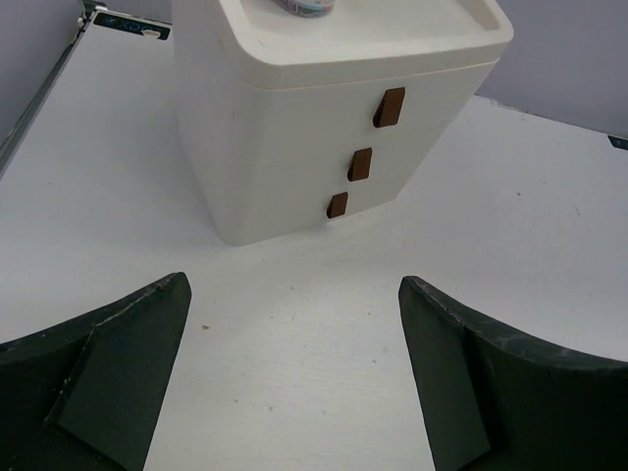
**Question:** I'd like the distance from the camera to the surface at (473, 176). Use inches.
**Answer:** Roughly 24.4 in.

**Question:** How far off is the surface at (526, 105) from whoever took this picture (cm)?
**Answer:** Roughly 78.4 cm.

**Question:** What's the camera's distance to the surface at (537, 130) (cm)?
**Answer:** Roughly 73.1 cm.

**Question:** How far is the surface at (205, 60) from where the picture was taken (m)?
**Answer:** Roughly 0.318 m.

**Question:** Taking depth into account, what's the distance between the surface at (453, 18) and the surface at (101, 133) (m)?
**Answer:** Roughly 0.431 m.

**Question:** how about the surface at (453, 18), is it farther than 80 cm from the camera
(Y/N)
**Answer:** N.

